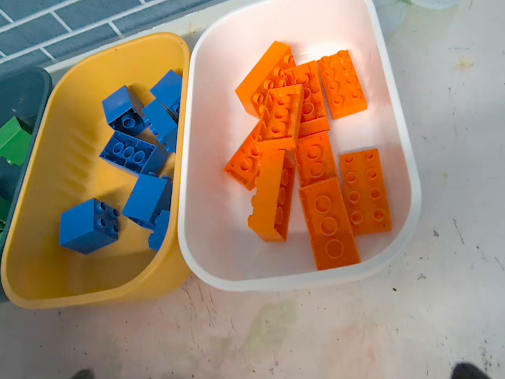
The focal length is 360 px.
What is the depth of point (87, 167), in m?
0.399
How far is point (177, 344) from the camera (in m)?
0.292
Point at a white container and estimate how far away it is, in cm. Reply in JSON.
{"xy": [323, 19], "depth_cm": 34.4}
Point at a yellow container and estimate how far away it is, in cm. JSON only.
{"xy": [49, 276], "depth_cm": 32.7}
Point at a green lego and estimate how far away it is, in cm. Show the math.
Pixel: (10, 141)
Edge pixels: (1, 157), (27, 125)
Apparent span = √((27 - 1)² + (157 - 125)²) = 41 px
Physical span ≈ 4.6 cm
Distance = focal length × physical span / apparent span = 360 × 4.6 / 41 = 40.4 cm
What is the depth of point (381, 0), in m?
0.380
